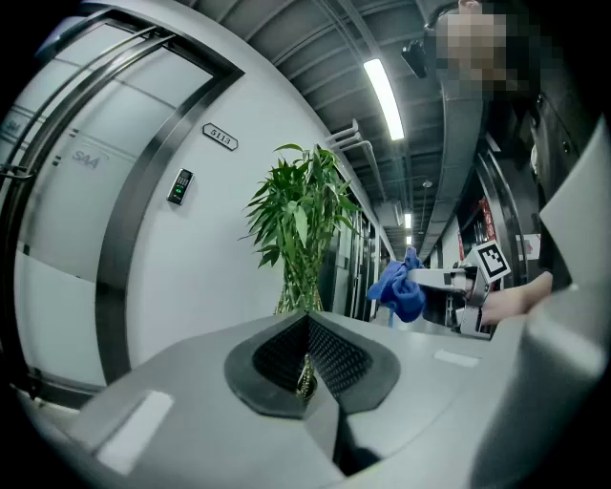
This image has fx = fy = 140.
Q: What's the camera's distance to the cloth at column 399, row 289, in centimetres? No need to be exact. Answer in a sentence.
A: Relative to the camera, the cloth at column 399, row 289 sits at a depth of 19 cm.
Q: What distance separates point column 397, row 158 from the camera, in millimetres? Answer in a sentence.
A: Measured from the camera, point column 397, row 158 is 2168 mm away.
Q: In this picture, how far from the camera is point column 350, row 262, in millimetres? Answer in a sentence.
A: Point column 350, row 262 has a depth from the camera of 2547 mm.
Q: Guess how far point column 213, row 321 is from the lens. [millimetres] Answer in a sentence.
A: From the viewpoint of this photo, point column 213, row 321 is 673 mm away.
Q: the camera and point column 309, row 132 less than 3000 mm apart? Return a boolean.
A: true
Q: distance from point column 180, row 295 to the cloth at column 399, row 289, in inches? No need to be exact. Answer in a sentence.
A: In the real scene, point column 180, row 295 and the cloth at column 399, row 289 are separated by 34 in, point to point.
